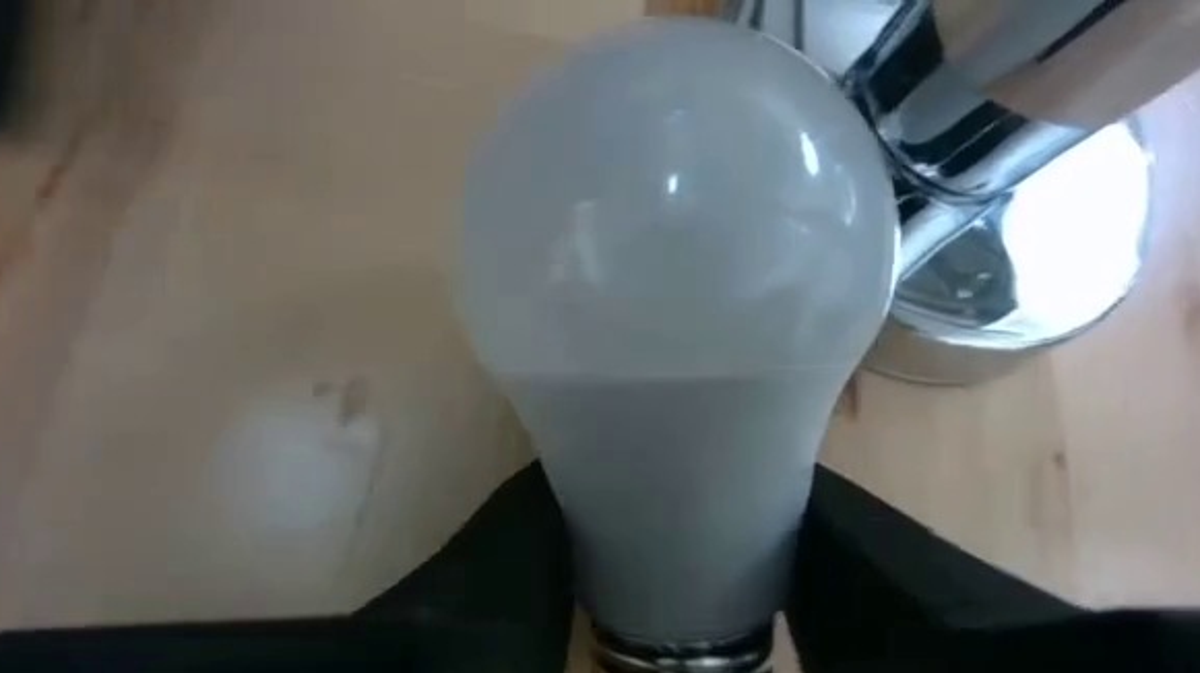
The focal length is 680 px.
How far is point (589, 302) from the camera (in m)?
0.070
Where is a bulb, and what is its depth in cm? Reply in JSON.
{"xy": [678, 267], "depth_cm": 6.9}
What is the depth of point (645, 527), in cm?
7.9
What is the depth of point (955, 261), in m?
0.123
